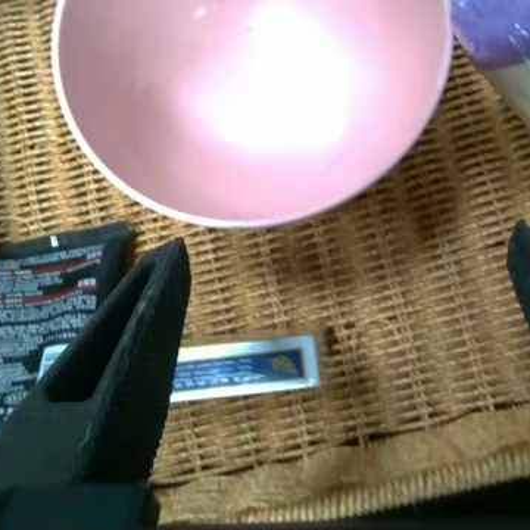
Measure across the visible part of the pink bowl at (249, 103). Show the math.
Physical size ~ 13.5 cm
Opposite edges: (64, 113), (432, 113)
Apparent size = 432 - 64 = 368 px
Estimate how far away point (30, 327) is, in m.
0.218
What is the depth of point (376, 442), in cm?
21.6
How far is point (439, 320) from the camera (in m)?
0.225
